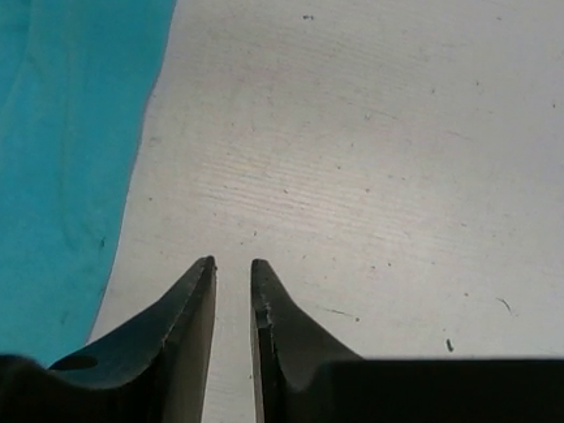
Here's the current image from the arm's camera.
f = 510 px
Using depth, how far is the spot at pixel (93,208) from the spot at pixel (344,319) in inches?
6.9 inches
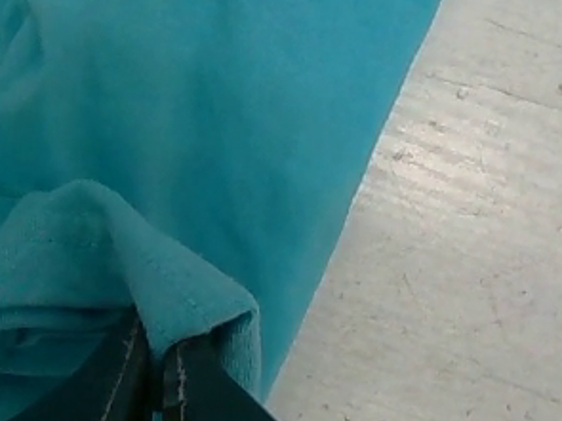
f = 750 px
Using depth, how far is the spot at pixel (540,406) from the spot at pixel (18,355) in inches?
5.2 inches
